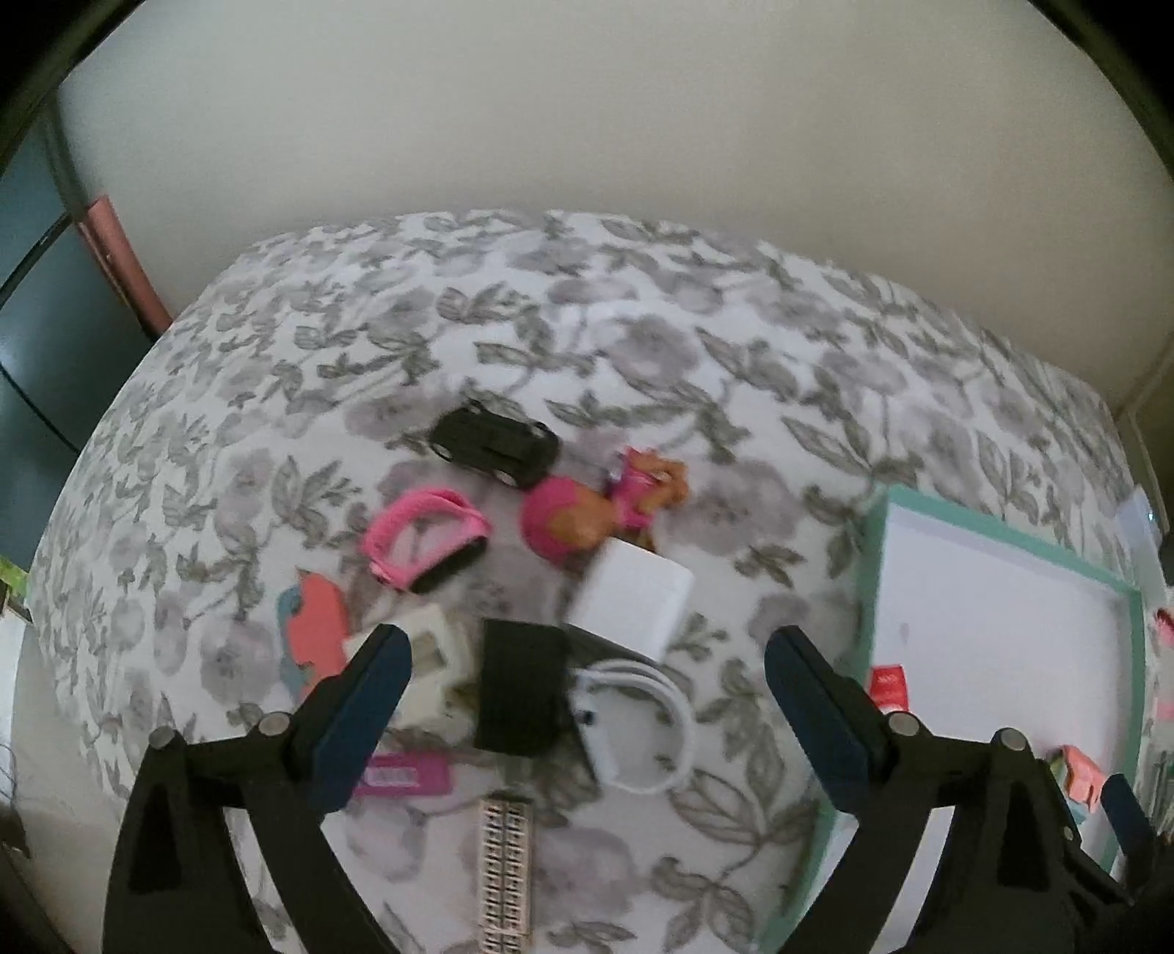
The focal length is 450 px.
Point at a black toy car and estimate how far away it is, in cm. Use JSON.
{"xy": [515, 452], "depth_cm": 22.0}
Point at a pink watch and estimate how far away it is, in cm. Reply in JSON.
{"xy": [438, 564], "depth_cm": 20.7}
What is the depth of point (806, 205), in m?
0.33
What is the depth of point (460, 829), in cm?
15.8
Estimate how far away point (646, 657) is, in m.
0.17
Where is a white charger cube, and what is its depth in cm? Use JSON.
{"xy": [629, 601], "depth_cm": 18.1}
